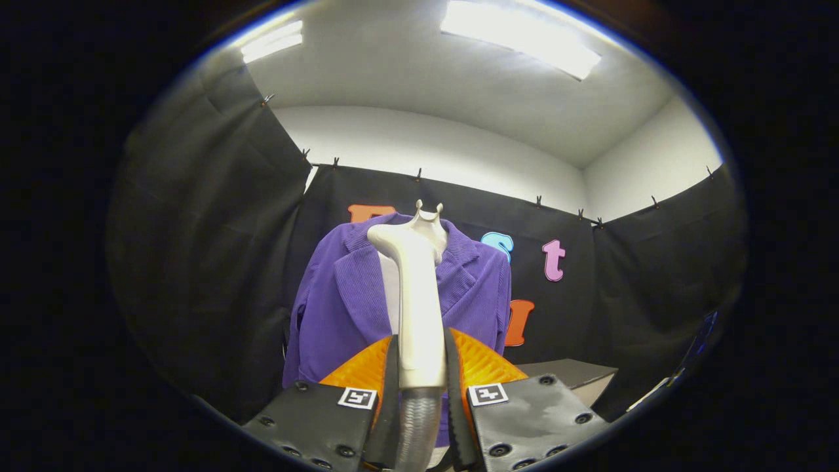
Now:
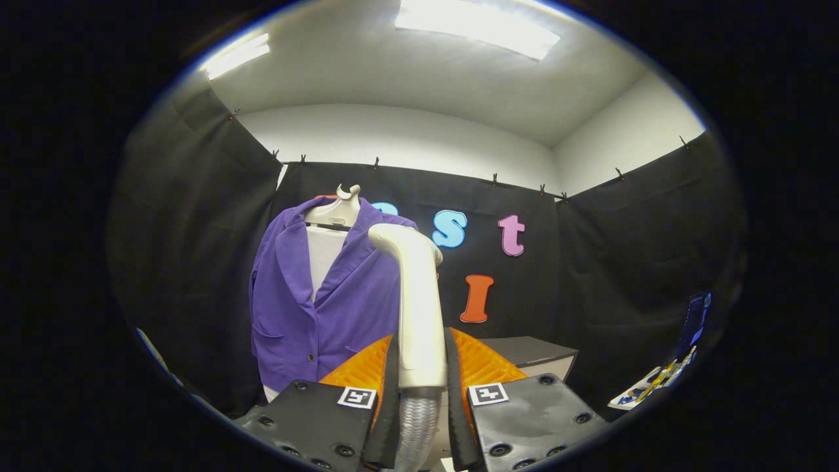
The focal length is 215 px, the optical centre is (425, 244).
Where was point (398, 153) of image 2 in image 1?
[435, 165]
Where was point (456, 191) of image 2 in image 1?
[502, 212]
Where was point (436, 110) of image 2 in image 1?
[472, 123]
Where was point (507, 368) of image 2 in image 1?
on the gripper
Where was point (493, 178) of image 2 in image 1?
[536, 200]
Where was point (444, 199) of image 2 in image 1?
[489, 220]
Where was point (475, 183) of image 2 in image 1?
[520, 204]
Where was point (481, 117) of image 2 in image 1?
[516, 134]
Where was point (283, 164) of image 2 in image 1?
[313, 165]
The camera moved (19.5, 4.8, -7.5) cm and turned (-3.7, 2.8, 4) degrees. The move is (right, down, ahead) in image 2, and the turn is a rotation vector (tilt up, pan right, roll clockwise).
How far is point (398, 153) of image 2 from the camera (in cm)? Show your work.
Same point in image 1: (435, 165)
Lens distortion: too large to triangulate
Depth ≈ 191.5 cm
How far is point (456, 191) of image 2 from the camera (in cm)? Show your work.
Same point in image 1: (502, 212)
Lens distortion: too large to triangulate
Depth ≈ 134.5 cm
